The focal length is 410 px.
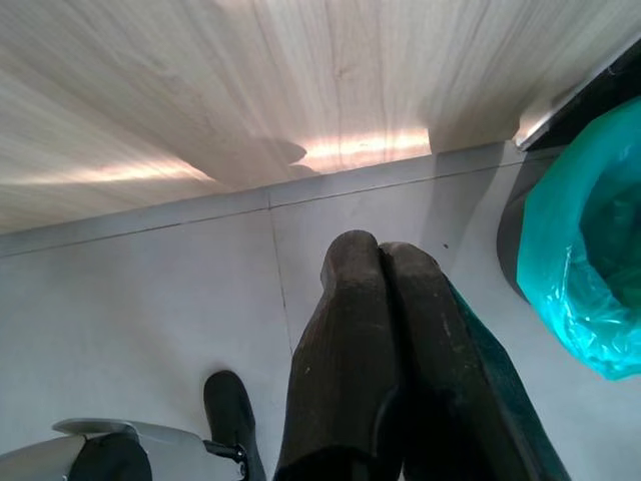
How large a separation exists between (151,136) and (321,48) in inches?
8.10

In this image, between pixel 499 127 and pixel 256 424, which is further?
pixel 256 424

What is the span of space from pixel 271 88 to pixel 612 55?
33.2 cm

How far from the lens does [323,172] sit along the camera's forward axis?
2.074 ft

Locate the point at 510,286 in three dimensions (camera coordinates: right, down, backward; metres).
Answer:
(0.294, 0.085, -0.619)

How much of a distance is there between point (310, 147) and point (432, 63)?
19.9cm

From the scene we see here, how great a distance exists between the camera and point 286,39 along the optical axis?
283 millimetres

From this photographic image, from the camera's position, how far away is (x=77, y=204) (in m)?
0.60

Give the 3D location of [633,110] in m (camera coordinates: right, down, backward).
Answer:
(0.289, -0.110, -0.371)

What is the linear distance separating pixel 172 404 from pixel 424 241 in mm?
485

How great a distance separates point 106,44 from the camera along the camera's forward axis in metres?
0.26

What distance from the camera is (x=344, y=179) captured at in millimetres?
660

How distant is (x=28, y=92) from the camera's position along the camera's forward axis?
0.30 metres

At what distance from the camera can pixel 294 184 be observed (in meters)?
0.67

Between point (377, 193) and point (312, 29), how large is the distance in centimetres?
39.7

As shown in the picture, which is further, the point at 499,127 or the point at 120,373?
the point at 120,373

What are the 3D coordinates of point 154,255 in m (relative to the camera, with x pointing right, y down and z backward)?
(-0.280, 0.041, -0.682)

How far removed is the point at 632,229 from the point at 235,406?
1.888ft

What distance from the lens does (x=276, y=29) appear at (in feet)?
0.89

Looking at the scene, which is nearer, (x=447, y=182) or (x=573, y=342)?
(x=573, y=342)

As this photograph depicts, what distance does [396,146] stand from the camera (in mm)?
565

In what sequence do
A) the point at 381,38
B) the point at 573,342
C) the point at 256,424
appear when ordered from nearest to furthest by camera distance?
the point at 381,38 < the point at 573,342 < the point at 256,424

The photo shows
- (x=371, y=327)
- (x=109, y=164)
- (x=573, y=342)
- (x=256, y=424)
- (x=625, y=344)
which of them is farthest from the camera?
(x=256, y=424)
